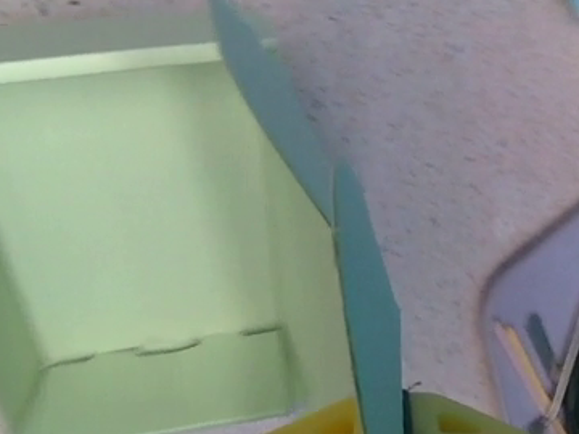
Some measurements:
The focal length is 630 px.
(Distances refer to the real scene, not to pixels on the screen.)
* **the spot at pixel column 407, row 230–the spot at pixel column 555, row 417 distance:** 25.8 cm
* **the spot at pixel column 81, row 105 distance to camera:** 21.9 cm
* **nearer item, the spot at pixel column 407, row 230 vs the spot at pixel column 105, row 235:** The spot at pixel column 105, row 235
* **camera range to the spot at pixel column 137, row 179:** 23.2 cm
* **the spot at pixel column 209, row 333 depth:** 26.1 cm
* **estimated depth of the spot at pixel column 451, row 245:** 40.9 cm
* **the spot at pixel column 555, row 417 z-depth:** 51.6 cm
